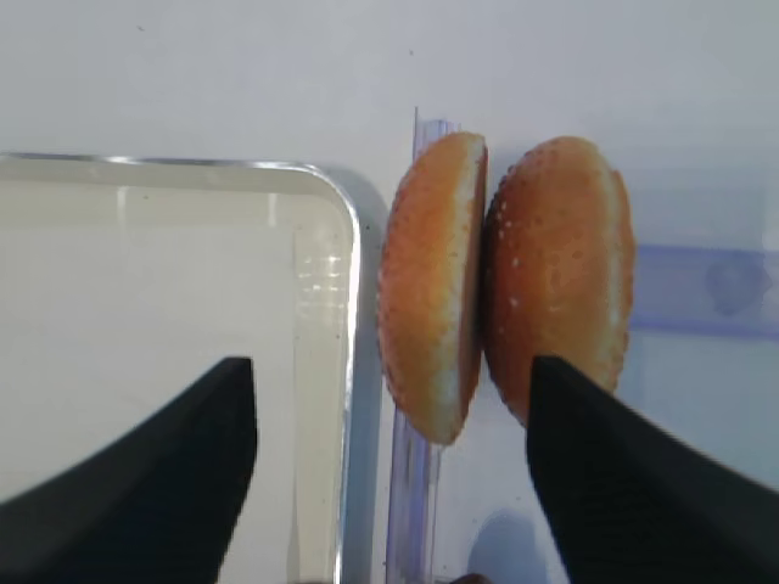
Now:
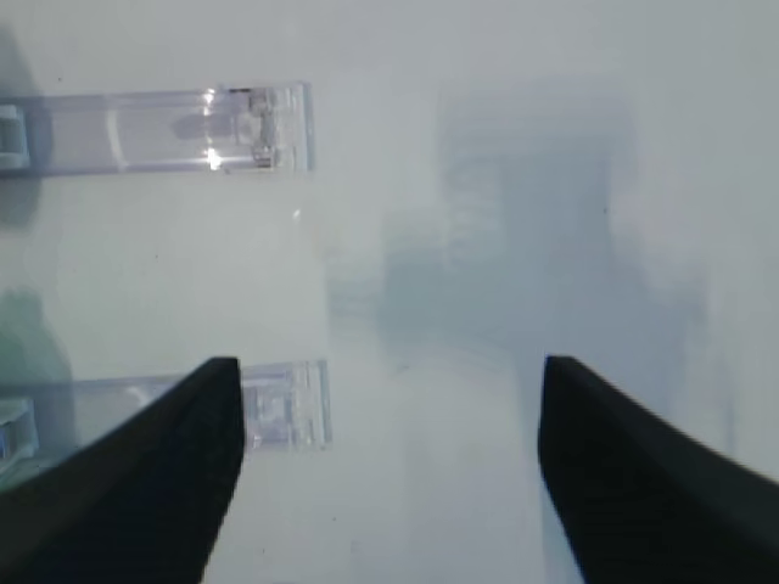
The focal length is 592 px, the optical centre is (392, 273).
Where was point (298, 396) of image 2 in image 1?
out of view
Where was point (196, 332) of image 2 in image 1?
out of view
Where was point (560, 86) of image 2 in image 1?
out of view
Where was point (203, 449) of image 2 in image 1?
on the gripper
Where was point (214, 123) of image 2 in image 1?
out of view
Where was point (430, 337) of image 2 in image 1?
out of view
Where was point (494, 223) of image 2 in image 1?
out of view
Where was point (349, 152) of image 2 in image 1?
out of view
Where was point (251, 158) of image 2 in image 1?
out of view
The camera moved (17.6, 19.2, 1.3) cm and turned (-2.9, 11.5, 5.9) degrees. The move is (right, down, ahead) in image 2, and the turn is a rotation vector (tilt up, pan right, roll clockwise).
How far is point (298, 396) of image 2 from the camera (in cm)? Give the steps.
Match in image 1: out of view, so can't triangulate
Depth by eye ≈ 27.0 cm
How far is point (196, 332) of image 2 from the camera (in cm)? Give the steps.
Match in image 1: out of view, so can't triangulate
Depth by eye ≈ 26.6 cm
